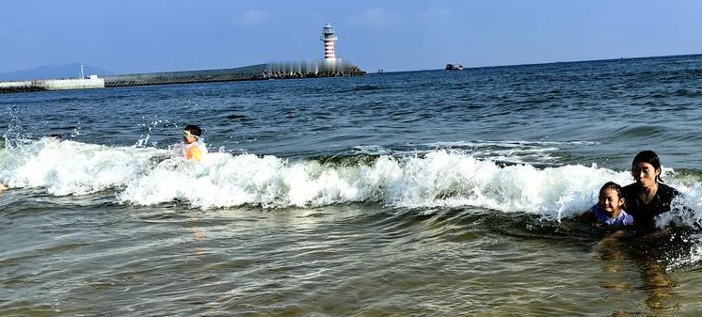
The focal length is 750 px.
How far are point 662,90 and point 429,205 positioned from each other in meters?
22.5

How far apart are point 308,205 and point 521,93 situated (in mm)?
25930

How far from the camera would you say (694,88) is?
27.9 m

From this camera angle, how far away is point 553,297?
16.8 ft

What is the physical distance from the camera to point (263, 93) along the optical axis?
60487 mm

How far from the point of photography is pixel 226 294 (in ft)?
18.5

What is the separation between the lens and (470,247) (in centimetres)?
693

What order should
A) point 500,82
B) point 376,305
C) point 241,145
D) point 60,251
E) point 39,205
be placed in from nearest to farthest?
point 376,305
point 60,251
point 39,205
point 241,145
point 500,82

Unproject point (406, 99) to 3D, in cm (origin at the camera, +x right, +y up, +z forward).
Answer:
(283, 301, 3831)

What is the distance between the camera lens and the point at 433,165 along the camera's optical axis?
1006 centimetres

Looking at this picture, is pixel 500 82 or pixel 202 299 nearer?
pixel 202 299

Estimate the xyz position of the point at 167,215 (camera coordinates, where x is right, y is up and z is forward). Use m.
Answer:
(-2.33, -0.74, 9.90)

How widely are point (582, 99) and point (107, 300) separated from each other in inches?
961

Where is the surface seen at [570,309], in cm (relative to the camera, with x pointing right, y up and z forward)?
(143, -99, 480)

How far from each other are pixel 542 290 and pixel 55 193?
9779mm

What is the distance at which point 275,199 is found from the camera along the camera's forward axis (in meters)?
10.6

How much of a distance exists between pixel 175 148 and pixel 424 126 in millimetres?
9115

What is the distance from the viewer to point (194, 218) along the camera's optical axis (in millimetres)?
9565

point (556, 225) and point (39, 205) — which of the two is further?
point (39, 205)

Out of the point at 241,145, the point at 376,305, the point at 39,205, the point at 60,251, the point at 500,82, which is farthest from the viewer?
the point at 500,82

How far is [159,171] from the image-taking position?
40.4ft

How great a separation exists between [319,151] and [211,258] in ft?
30.0
